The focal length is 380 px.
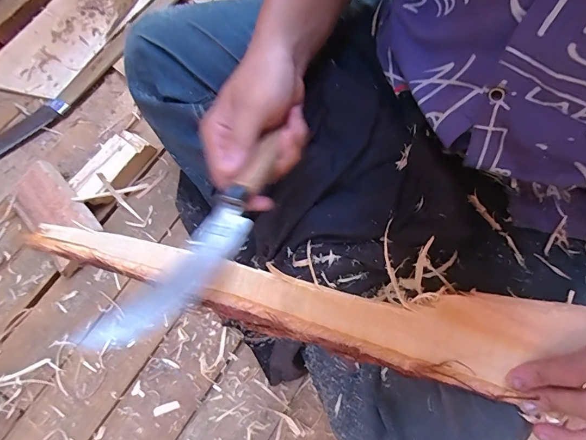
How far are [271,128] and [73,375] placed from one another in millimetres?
431

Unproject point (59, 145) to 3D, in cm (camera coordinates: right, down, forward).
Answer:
(-35.6, -11.4, 61.7)

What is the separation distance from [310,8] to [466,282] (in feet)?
0.863

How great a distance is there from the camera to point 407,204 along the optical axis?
31.1cm

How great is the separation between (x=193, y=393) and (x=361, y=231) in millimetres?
318

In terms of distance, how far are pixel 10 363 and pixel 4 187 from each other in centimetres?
25.5

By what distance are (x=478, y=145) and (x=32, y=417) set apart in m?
0.590

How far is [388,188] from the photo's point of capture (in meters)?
0.331

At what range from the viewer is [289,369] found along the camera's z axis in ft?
1.298

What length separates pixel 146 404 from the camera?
487mm

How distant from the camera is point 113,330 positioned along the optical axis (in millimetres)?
518

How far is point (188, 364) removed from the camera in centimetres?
49.7

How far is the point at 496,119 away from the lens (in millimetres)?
286

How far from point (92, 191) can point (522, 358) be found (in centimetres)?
54.5

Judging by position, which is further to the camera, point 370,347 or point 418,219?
point 418,219

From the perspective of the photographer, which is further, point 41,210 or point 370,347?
point 41,210

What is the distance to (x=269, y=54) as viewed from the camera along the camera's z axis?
0.926 ft

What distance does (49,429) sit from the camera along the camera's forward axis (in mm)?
488

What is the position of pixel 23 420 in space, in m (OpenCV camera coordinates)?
(-0.326, 0.245, 0.495)

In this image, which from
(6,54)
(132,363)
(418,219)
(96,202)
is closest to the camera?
(418,219)

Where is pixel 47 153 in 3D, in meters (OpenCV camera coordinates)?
(-0.371, -0.101, 0.614)

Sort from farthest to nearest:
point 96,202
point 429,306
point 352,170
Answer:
1. point 96,202
2. point 352,170
3. point 429,306
